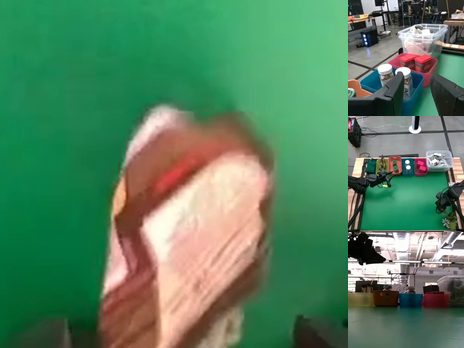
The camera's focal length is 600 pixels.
- Looking at this photo, what's the depth of pixel (45, 197)? [meters]
= 0.232
- Of the two, pixel (326, 261) and pixel (330, 19), which is closest to the camera?
= pixel (330, 19)
- From the camera's point of view, how much farther is pixel (45, 241) than pixel (113, 41)? [meters]
= 0.034
- How far into the scene is pixel (215, 84), counting from the camera? [meters]
= 0.209
